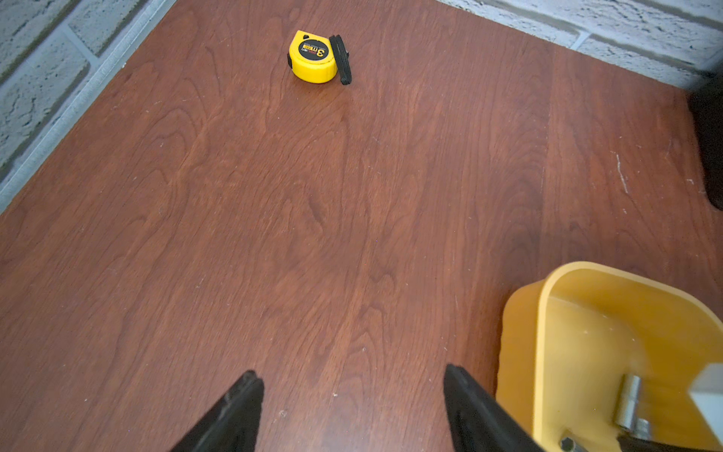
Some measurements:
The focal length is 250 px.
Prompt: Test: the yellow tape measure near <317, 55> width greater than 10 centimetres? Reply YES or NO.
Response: NO.

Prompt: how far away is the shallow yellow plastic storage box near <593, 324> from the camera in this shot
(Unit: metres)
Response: It's about 0.259 metres away.

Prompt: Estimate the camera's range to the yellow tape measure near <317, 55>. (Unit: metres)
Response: The camera is 0.300 metres from the yellow tape measure near <317, 55>.

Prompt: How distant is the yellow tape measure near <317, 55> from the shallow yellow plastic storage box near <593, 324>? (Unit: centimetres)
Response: approx 40.8 centimetres

